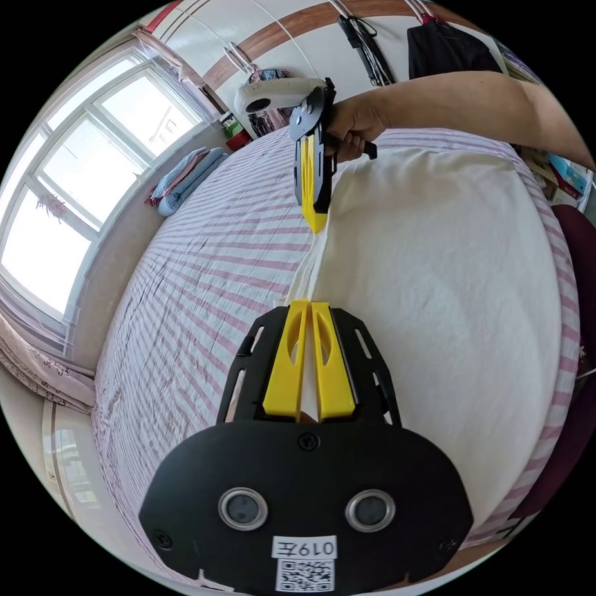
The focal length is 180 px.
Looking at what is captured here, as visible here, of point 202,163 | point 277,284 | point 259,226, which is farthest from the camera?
point 202,163

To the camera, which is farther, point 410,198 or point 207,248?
point 207,248

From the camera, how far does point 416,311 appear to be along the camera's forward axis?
235 millimetres

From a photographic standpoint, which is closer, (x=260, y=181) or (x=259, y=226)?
(x=259, y=226)

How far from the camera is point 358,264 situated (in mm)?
311

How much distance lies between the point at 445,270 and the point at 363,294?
0.146m

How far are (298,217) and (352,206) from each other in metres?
0.174

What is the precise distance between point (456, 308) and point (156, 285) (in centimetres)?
125.9

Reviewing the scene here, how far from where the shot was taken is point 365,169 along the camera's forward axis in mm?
427

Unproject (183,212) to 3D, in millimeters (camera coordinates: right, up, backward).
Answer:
(-1035, 774, -1352)

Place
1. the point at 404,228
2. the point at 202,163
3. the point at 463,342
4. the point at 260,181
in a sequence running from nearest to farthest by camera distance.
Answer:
the point at 463,342 → the point at 404,228 → the point at 260,181 → the point at 202,163

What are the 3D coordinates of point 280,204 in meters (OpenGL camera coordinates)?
(-0.060, 0.324, -0.585)

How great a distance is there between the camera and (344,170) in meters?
0.448

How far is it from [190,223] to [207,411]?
3.852 ft

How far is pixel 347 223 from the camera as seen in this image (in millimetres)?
363

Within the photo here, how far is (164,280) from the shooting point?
0.837 m

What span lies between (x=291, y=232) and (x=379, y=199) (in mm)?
243

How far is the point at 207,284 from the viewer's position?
0.569m

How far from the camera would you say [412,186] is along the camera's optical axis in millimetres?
331

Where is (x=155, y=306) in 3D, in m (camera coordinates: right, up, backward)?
(-0.735, -0.039, -0.766)

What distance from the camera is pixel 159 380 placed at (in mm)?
506

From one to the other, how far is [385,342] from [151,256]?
6.108 feet
